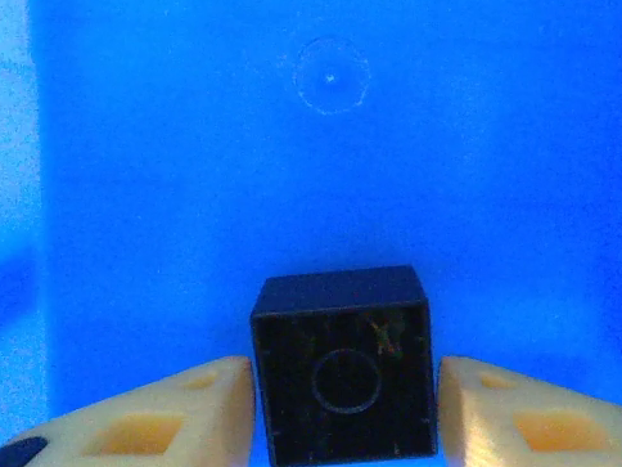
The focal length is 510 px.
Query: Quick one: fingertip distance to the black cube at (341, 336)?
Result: 0.4 in
